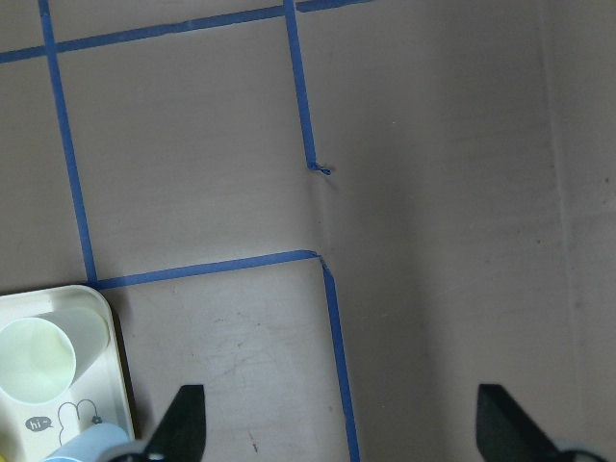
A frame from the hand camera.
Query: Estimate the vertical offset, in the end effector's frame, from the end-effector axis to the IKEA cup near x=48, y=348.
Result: 10 centimetres down.
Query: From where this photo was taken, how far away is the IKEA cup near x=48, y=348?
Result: 47 centimetres.
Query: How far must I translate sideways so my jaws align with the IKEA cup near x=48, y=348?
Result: 29 centimetres left.
